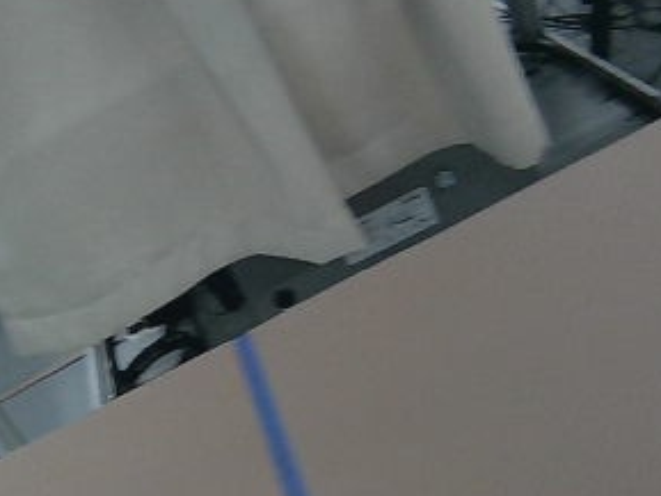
* **depth reading for point (620, 355) (cm):** 46.3
* **point (264, 8) distance to camera (cm):** 111.7
* **depth to point (179, 99) (cm):** 114.5
